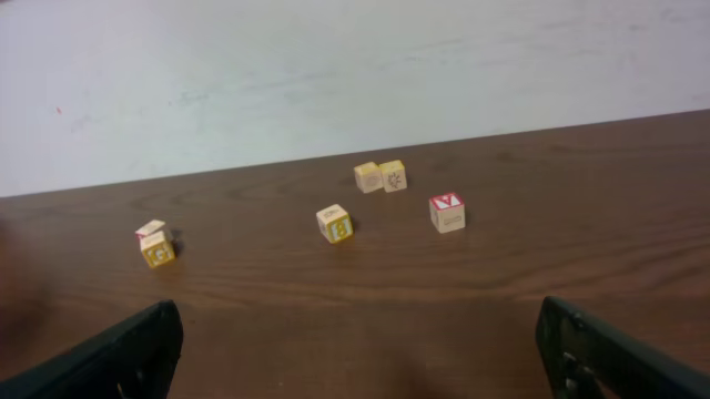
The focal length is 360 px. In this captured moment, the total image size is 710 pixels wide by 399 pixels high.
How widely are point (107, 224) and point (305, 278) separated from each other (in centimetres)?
41.7

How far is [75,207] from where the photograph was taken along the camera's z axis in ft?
2.236

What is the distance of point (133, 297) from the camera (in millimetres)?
403

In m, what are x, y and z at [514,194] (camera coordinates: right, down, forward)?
(0.190, -0.004, 0.420)

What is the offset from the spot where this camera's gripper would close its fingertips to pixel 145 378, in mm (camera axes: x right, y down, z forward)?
(-48, 7, -12)

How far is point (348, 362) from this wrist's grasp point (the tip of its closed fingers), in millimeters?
205

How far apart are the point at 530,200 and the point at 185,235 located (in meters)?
0.446

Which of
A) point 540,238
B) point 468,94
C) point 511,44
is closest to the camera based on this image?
point 540,238

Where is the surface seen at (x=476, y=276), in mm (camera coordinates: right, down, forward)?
(113, 71, 324)

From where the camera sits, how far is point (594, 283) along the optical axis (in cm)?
29.2

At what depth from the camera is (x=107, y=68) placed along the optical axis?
0.622 m

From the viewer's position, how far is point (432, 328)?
0.945 ft

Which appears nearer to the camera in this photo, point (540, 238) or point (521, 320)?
point (521, 320)

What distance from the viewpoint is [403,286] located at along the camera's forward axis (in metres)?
0.334

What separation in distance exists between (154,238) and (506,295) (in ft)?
1.332

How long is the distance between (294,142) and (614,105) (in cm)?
49.7

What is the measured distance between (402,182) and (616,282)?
257 mm

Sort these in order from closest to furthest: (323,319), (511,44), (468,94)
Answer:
(323,319)
(511,44)
(468,94)

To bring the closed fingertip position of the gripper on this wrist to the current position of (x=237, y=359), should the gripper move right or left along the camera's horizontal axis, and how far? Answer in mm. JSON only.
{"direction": "left", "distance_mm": 95}

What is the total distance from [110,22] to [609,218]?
0.752 m

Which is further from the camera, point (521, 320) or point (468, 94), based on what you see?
point (468, 94)

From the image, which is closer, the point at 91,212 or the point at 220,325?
the point at 220,325

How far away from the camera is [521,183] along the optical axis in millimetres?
437

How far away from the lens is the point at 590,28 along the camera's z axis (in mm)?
476

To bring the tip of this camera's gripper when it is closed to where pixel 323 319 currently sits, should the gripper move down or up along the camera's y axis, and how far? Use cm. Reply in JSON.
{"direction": "down", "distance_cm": 7.4}

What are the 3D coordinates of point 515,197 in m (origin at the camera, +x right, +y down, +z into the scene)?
(0.189, 0.000, 0.416)

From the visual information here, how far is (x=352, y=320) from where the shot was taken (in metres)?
0.312
